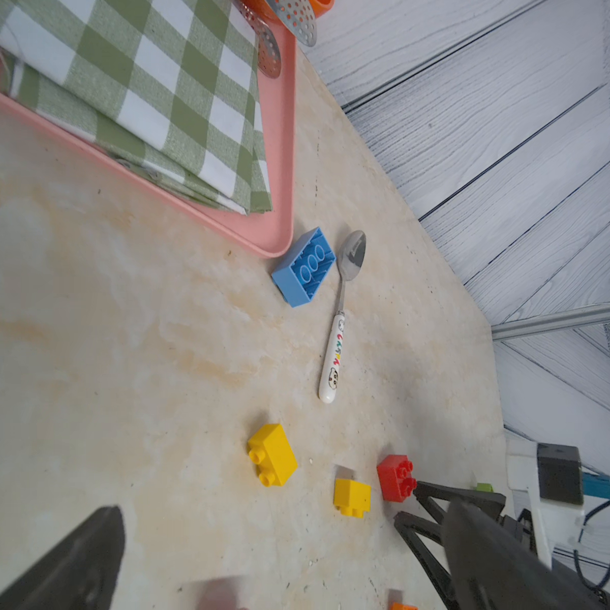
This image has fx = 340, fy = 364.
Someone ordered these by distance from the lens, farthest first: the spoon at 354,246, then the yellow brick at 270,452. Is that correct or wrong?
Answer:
Correct.
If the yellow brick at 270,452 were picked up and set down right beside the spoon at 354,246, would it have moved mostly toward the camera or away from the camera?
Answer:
Away from the camera.
